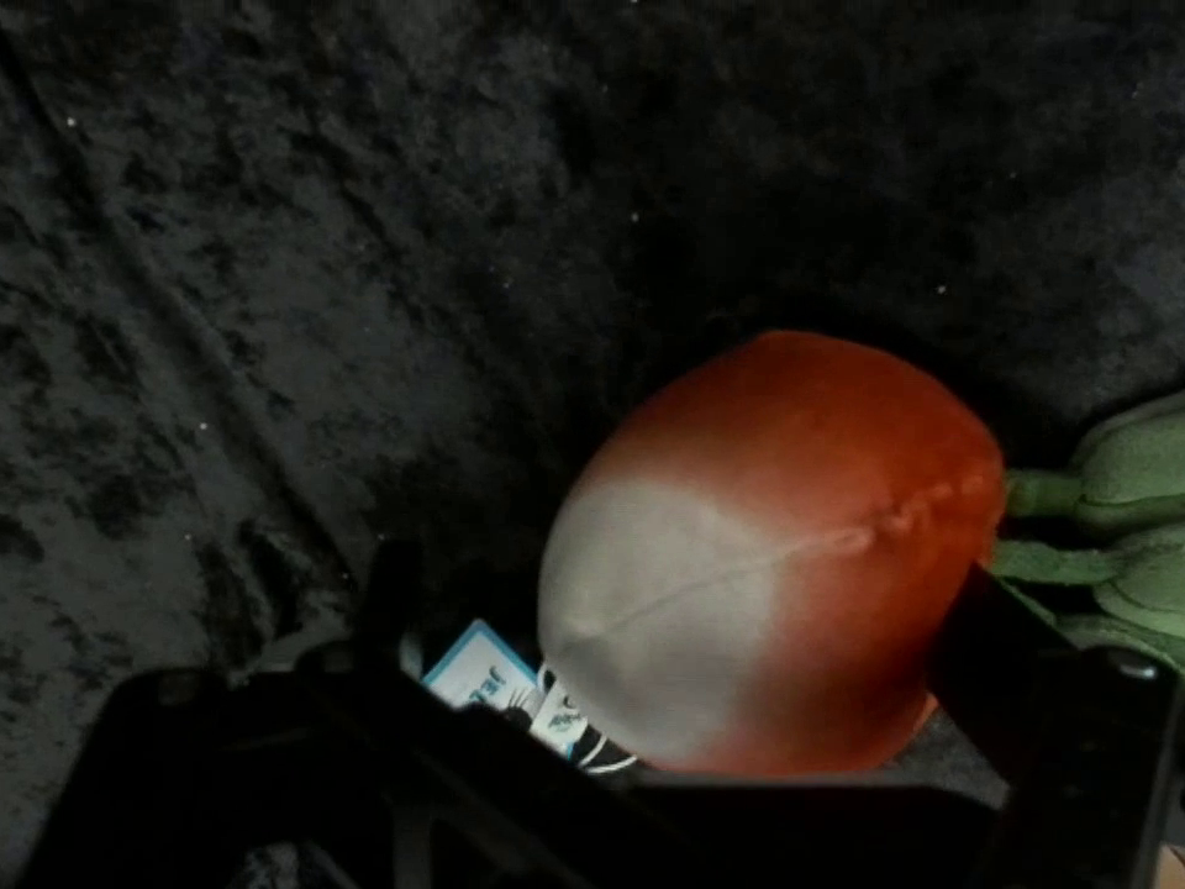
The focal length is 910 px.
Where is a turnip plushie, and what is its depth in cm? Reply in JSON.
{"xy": [785, 545], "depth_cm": 13.2}
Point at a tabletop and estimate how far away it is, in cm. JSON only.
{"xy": [70, 408], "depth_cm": 18.6}
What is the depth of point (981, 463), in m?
0.138
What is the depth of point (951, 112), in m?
0.155
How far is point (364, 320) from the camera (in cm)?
17.6
